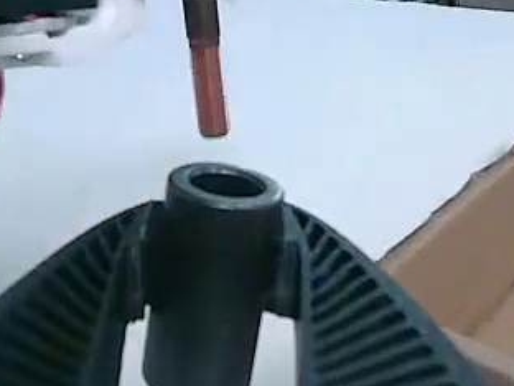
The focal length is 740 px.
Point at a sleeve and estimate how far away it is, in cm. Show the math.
Pixel: (211, 320)
Endpoints: (144, 286), (274, 286)
Size in pixels = 274 - 144 = 130 px
Real size: about 2.1 cm
Depth = focal length * real size / size in pixels = 740 * 2.1 / 130 = 12.0 cm
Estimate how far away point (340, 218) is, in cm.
26.8
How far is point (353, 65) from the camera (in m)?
0.402
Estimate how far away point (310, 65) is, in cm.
41.0
